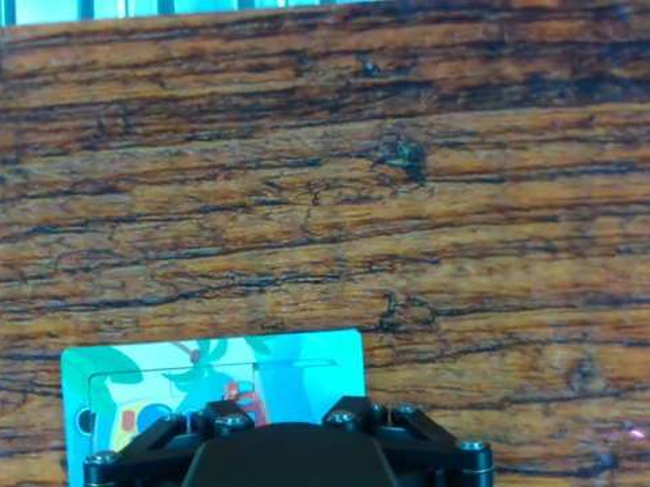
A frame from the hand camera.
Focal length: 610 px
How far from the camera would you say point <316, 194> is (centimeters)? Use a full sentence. Relative to the camera, point <316, 194> sits at a depth of 30.6 centimetres.
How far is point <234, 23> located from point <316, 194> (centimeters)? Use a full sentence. The estimated distance from point <316, 194> to point <234, 23> is 9.4 centimetres.
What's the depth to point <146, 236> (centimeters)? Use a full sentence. Point <146, 236> sits 30.5 centimetres from the camera.
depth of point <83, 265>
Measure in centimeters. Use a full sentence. Point <83, 265> lies at roughly 30.4 centimetres from the camera.
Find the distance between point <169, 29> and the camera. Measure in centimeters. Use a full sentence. From where the picture was taken, point <169, 29> is about 30.4 centimetres away.
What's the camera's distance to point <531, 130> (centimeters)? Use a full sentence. Looking through the camera, point <531, 130> is about 30.7 centimetres away.
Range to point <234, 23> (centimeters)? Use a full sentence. Point <234, 23> sits 30.5 centimetres from the camera.
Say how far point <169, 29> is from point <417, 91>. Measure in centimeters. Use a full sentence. distance from point <169, 29> to point <417, 91> is roughly 12.7 centimetres
